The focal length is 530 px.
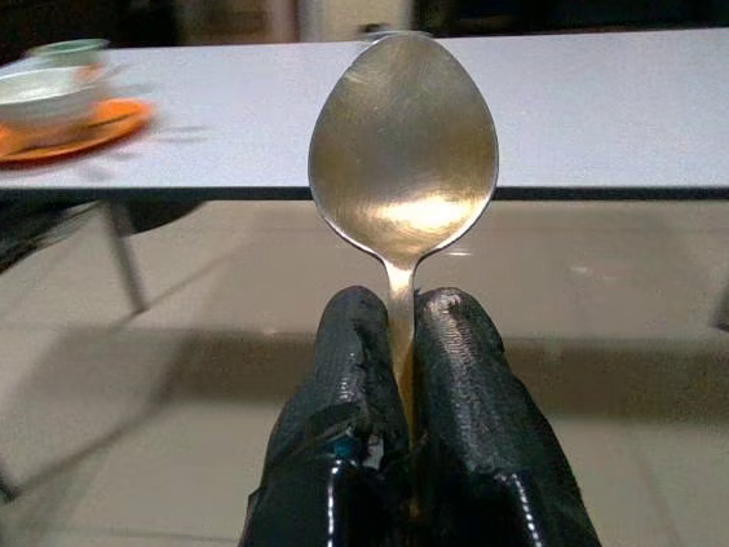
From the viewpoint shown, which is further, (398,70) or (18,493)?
(18,493)

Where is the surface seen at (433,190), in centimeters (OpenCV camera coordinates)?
(1.5, -1.8, 11.6)

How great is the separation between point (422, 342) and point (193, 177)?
470mm

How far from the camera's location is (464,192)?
0.116 metres

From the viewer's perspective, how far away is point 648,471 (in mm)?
976

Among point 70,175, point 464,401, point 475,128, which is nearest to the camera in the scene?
point 464,401

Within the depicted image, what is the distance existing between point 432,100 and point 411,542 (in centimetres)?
9.0

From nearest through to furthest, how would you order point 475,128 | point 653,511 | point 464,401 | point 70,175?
point 464,401 < point 475,128 < point 70,175 < point 653,511

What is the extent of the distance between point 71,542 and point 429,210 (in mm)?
1053

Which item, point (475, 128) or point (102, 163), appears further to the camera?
point (102, 163)

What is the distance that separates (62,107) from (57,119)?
15mm

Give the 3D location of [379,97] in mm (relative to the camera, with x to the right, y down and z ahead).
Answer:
(3, -40, 120)

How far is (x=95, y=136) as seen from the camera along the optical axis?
1.916 feet

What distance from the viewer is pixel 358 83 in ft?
0.400

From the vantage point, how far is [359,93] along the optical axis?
12.1 cm

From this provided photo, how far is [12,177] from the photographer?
0.516 m

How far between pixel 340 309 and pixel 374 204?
0.034 m

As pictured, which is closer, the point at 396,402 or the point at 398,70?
the point at 396,402

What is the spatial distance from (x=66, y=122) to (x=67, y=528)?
2.398ft

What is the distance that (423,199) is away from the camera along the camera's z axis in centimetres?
11.6

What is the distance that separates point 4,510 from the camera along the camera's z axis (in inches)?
37.69

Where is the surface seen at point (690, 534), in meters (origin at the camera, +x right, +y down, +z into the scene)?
(0.540, 0.432, 0.889)

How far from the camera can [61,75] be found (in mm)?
628
